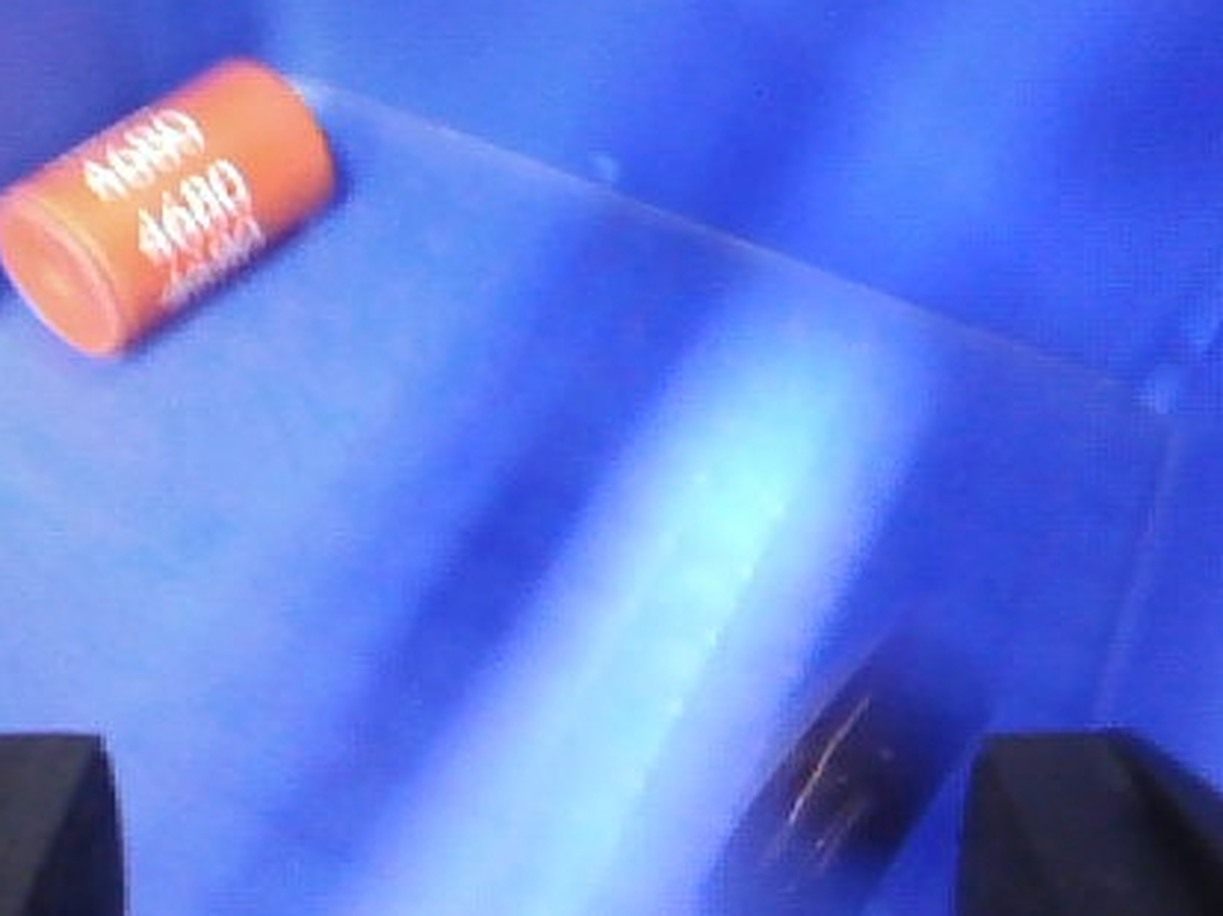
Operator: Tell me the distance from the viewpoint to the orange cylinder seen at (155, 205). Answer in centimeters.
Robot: roughly 38.9 cm
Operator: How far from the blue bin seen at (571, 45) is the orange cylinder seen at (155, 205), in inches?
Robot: roughly 4.9 in
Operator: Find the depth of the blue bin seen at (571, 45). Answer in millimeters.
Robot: roughly 415 mm
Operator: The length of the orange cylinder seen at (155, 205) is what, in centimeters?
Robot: roughly 8.9 cm
